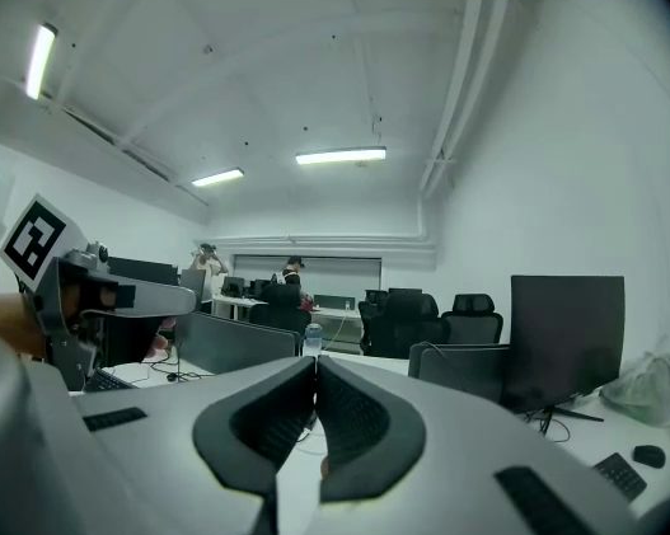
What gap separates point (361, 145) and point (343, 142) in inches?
11.07

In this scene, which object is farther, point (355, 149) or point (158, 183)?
point (158, 183)

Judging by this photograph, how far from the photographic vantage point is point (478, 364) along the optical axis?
18.53 inches

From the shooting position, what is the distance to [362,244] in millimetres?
3607

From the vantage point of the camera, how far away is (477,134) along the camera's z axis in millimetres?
1654

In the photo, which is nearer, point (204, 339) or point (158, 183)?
point (204, 339)

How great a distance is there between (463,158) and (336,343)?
3.588 m

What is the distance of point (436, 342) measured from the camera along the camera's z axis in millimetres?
1123

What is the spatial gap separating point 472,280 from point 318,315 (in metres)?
2.321

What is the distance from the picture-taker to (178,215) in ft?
11.991

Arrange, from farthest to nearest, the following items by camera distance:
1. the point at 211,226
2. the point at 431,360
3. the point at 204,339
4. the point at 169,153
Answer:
the point at 211,226 → the point at 169,153 → the point at 204,339 → the point at 431,360

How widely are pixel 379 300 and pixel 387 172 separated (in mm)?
2406

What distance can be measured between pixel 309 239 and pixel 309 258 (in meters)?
0.772

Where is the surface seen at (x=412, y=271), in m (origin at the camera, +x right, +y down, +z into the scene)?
(1.435, 0.074, 3.447)

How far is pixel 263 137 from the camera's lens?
2587 millimetres

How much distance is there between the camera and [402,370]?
0.943m

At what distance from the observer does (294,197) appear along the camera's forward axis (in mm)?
3962

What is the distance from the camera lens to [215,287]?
13.843 feet

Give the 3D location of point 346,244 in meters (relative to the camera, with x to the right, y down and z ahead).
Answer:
(0.224, -0.444, 3.702)

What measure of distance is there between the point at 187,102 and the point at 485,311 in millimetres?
4264

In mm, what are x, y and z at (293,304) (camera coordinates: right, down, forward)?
(-315, 280, 1412)

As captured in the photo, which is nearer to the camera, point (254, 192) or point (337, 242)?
point (337, 242)

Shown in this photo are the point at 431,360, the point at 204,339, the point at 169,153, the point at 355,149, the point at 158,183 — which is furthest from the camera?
the point at 158,183
